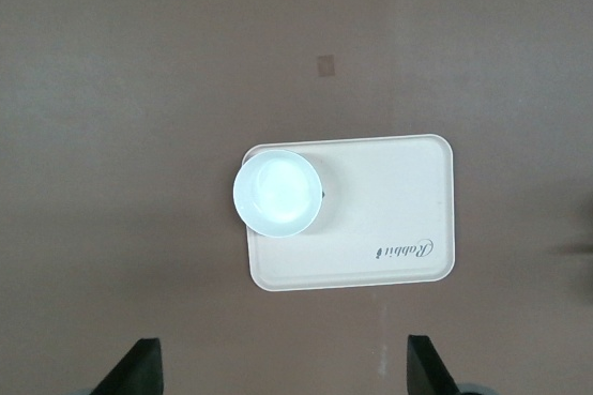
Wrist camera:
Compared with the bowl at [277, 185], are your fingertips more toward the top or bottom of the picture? bottom
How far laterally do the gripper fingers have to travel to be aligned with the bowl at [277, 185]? left 0.04 metres
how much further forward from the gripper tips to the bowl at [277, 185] 0.43 metres
